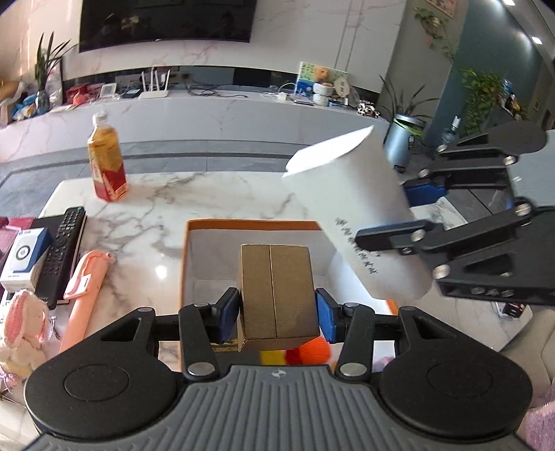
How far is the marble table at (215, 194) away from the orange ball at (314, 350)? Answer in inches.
Somewhere around 15.0 in.

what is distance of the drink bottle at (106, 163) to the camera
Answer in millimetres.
Its depth is about 401 mm.

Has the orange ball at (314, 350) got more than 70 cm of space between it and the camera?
Nope

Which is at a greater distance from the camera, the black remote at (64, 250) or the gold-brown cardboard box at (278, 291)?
The black remote is farther.

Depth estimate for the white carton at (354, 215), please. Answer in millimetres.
Approximately 152 mm.

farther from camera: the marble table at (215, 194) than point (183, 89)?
Nope

